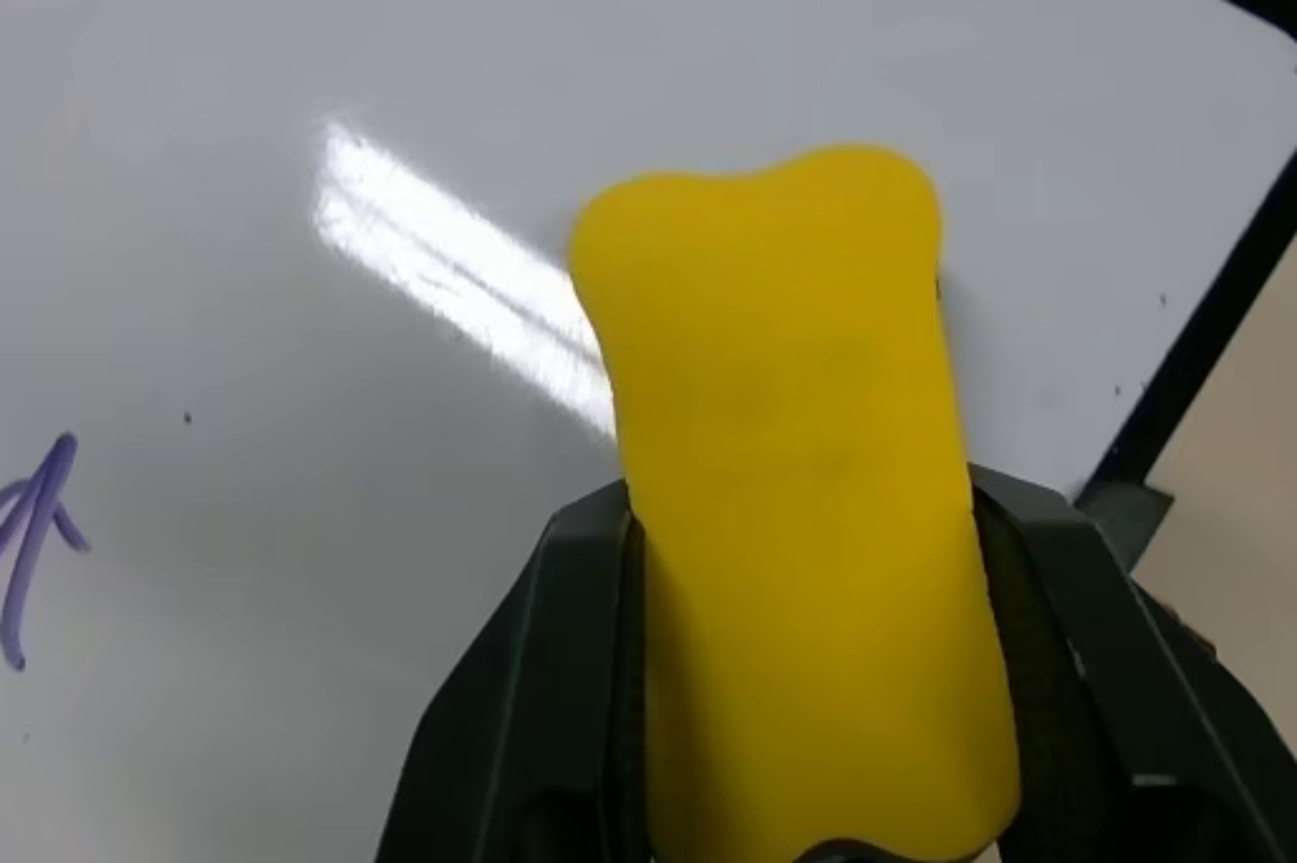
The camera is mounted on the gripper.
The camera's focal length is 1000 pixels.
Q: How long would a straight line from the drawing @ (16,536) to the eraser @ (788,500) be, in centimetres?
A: About 9.5 centimetres, straight-line.
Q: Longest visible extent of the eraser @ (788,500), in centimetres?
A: I make the eraser @ (788,500) about 6.3 centimetres.
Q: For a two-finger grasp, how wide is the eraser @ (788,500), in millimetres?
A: Looks like 29 millimetres.
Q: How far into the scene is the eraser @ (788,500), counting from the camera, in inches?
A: 3.5 inches, roughly.
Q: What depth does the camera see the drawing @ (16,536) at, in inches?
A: Depth: 4.7 inches.
